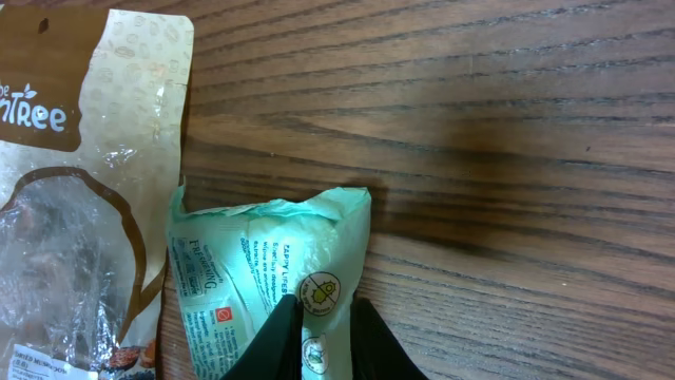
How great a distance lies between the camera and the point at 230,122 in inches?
5.48

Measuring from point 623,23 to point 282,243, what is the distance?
0.111m

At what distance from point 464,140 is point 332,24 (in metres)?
0.059

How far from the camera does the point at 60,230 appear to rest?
0.527 feet

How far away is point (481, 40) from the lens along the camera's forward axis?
10.0 cm

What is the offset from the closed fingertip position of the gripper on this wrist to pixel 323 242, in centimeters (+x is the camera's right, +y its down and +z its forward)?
(-0.3, -1.8, 0.9)

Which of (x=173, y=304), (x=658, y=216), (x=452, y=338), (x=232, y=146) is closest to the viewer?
(x=658, y=216)

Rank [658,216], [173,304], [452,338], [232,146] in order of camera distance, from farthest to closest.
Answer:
[173,304] → [232,146] → [452,338] → [658,216]

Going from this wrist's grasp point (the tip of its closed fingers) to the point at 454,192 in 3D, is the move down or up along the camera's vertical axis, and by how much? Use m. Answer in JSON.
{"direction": "up", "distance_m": 0.033}

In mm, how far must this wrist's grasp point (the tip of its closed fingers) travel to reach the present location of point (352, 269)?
16

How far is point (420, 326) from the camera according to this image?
12.3cm

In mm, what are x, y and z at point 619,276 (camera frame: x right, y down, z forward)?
(81, 25, 97)

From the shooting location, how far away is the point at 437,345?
0.121m

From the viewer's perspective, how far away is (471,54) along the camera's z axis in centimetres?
10.2

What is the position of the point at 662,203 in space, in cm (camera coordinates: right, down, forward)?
(8.7, 0.4, 9.0)

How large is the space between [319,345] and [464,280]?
0.052 m

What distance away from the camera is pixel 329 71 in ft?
0.392

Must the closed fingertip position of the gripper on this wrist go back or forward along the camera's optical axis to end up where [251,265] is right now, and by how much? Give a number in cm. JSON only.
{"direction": "forward", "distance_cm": 1.8}

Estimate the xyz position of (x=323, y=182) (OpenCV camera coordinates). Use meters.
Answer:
(-0.004, -0.002, 0.128)

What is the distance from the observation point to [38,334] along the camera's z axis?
169mm

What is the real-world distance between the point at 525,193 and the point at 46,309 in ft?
0.716

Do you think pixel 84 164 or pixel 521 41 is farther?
pixel 84 164

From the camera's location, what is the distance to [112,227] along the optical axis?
6.05 inches

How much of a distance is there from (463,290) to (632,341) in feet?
0.154

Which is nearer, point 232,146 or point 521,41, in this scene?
point 521,41

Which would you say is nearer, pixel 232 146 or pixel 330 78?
pixel 330 78

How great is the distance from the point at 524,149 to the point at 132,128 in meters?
0.151
